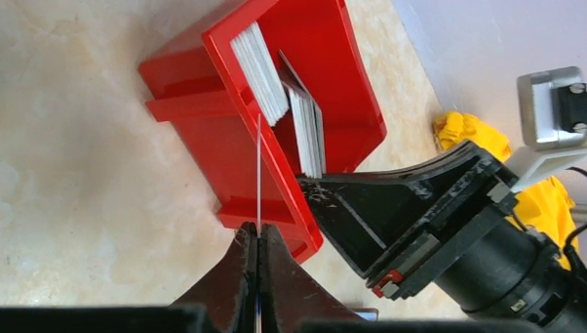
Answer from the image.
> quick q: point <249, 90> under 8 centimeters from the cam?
no
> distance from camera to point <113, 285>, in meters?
0.227 meters
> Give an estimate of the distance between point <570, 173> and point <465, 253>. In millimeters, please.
657 millimeters
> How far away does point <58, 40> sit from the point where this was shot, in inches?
8.0 inches
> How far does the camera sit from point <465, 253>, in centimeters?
23.5 centimeters
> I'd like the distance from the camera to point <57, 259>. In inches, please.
8.0 inches
